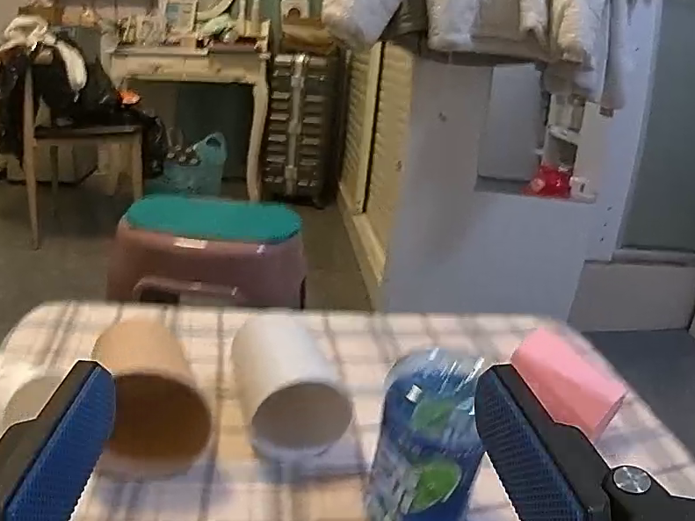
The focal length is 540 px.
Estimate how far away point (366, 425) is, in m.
0.396
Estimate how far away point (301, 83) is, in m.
2.384
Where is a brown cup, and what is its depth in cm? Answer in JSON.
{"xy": [160, 435], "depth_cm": 35.3}
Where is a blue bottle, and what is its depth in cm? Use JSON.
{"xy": [428, 459], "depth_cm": 26.1}
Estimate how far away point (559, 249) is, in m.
1.444
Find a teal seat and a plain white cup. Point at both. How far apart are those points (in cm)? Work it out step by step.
Teal seat: at (228, 220), depth ≈ 95.1 cm
Plain white cup: at (296, 407), depth ≈ 34.9 cm
Gap across the image ≈ 17.5 cm
Depth gap = 95.1 - 34.9 = 60.2 cm
Distance = √(gap across the image² + depth gap²) = √(17.5² + 60.2²) = 62.7 cm
